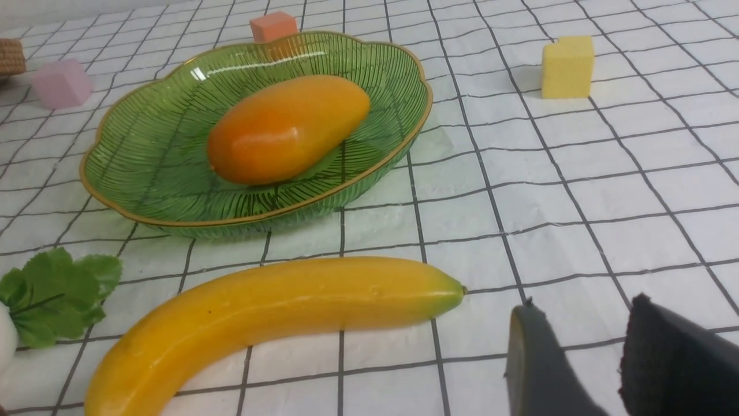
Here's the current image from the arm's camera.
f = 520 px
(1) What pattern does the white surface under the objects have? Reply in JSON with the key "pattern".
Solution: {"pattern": "grid of dark lines"}
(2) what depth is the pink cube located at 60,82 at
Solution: 50.0cm.
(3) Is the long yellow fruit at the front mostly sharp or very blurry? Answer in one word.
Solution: Sharp
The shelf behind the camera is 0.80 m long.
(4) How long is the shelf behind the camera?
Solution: 0.80 m long
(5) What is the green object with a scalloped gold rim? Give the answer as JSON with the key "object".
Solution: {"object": "dish"}
